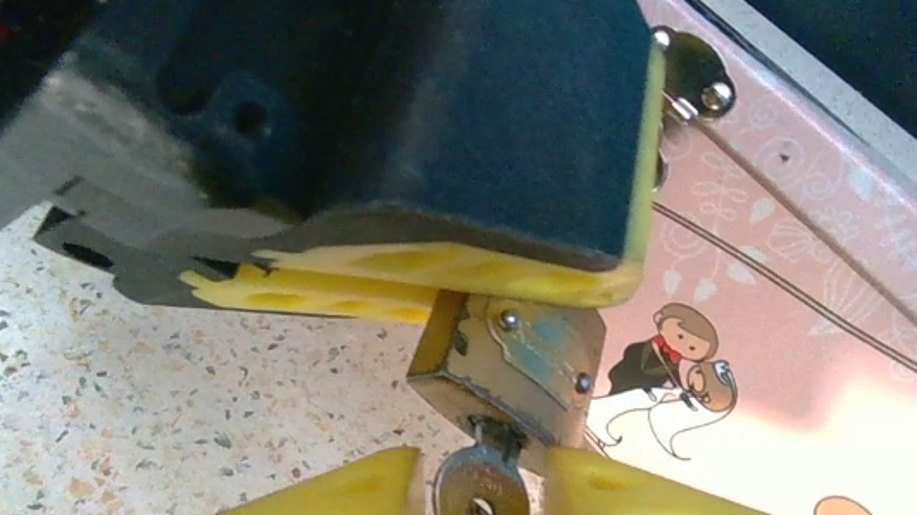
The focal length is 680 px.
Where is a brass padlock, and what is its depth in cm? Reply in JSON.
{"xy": [511, 362], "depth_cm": 9.2}
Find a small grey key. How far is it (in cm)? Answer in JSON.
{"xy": [480, 474], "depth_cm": 9.0}
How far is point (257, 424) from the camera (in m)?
0.181
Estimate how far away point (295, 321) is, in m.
0.205
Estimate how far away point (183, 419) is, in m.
0.174
